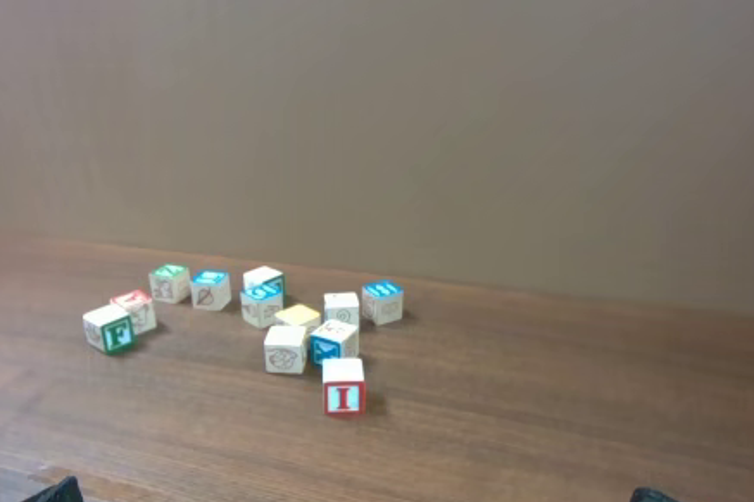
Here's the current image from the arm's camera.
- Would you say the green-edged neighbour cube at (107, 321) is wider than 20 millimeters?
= yes
